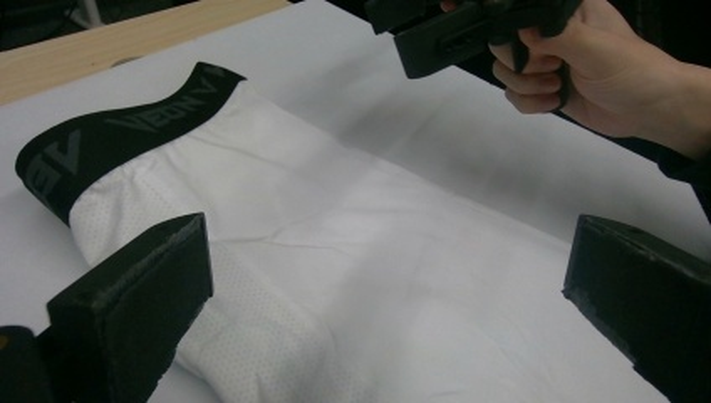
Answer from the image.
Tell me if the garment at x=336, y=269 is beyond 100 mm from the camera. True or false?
true
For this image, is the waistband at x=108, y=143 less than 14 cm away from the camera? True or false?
false
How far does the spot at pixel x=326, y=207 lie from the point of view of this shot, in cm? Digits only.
24.4
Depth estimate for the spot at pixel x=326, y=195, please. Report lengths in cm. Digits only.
25.0
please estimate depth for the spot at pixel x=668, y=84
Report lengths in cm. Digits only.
21.6
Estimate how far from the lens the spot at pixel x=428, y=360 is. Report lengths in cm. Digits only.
19.2
